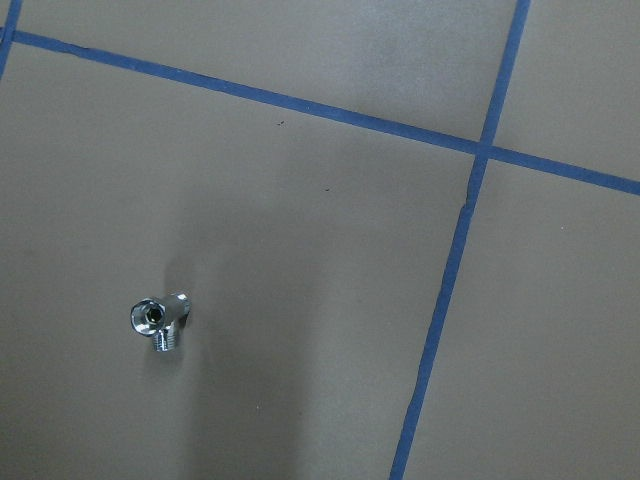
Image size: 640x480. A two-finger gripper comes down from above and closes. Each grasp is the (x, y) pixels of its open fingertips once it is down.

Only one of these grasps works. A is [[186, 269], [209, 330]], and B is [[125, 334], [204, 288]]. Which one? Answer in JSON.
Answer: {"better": "B", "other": "slips"}

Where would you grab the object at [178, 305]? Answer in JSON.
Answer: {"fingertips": [[153, 281], [176, 342]]}

